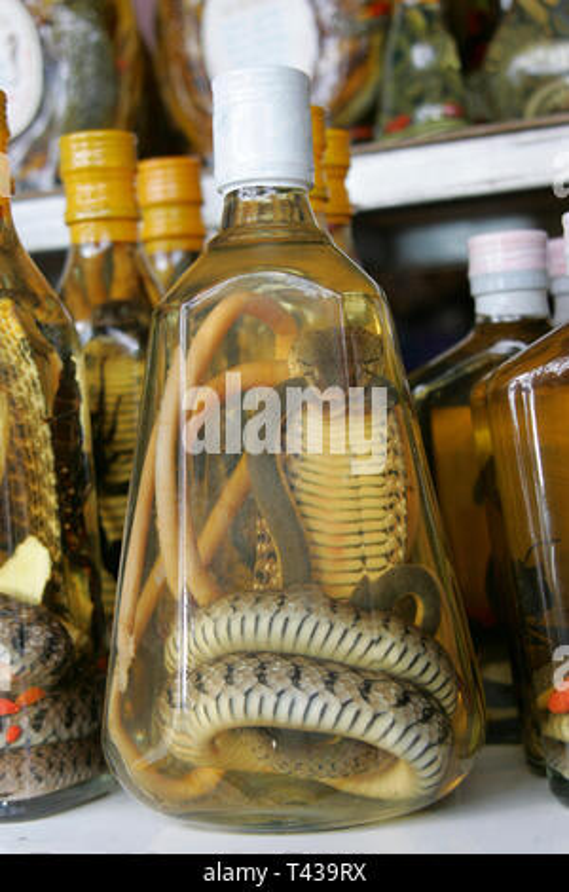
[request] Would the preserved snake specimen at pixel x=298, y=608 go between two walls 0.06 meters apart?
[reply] nope
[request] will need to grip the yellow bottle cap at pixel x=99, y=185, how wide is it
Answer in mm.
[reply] 27 millimeters
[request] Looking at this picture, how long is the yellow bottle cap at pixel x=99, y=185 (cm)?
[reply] 4.1 centimeters
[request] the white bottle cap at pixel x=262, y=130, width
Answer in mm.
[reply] 31 millimeters
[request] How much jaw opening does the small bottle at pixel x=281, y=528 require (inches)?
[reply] 3.9 inches
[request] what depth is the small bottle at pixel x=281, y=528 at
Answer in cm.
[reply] 53.3 centimeters
